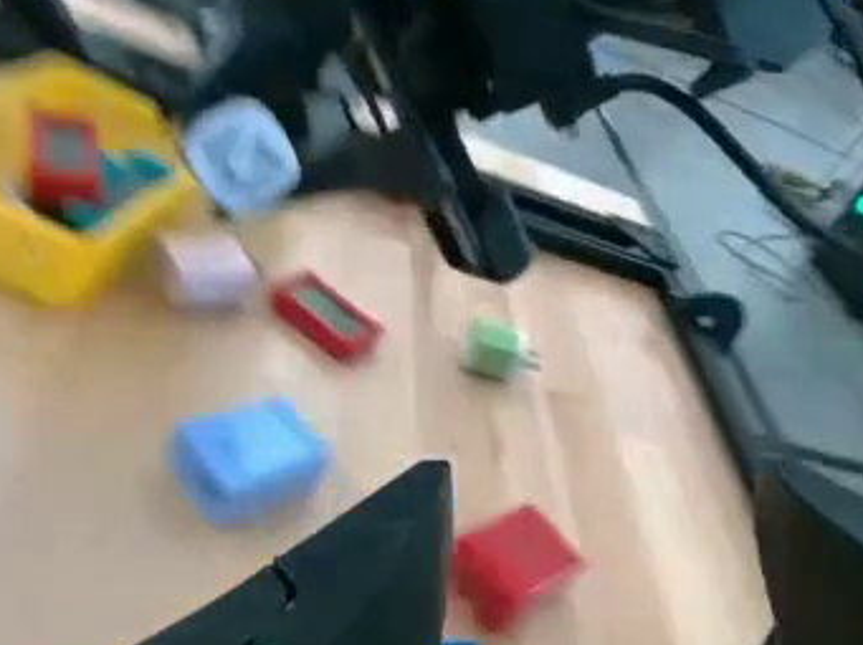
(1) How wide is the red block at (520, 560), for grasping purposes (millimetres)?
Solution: 57 millimetres
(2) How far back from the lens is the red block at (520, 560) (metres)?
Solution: 0.397 metres
